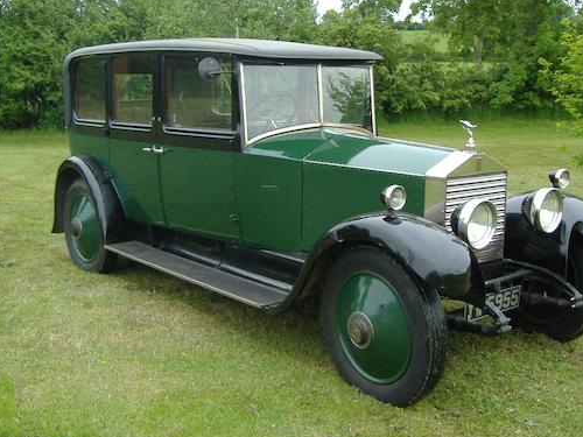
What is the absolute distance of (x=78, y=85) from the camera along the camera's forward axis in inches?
243

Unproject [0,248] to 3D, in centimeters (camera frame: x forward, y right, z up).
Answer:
(678, -297, -31)

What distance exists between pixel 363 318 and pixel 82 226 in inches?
132

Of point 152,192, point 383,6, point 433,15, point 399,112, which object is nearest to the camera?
point 152,192

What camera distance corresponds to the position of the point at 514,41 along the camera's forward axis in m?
21.2

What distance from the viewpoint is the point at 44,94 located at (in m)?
17.3

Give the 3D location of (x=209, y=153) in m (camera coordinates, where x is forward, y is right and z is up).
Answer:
(4.73, -0.59, 0.47)

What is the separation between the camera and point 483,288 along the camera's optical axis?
3.49 m

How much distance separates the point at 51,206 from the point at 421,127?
11724 mm

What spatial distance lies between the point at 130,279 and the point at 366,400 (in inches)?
115

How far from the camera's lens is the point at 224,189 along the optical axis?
4699 mm

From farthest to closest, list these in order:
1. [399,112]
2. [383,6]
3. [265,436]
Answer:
[383,6] → [399,112] → [265,436]

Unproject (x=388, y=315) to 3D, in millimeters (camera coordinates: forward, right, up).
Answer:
(3492, 522, -518)

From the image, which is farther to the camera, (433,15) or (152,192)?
(433,15)

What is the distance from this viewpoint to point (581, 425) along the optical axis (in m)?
3.32

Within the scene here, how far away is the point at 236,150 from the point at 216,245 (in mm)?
944

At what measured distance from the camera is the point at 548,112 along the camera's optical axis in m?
20.0

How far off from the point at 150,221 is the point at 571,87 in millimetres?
5836

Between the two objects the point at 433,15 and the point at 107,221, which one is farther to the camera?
the point at 433,15

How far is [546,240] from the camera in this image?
13.7ft

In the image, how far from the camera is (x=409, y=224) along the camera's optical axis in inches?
135

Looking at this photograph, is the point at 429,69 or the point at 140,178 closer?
the point at 140,178

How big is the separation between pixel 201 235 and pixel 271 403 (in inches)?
72.9
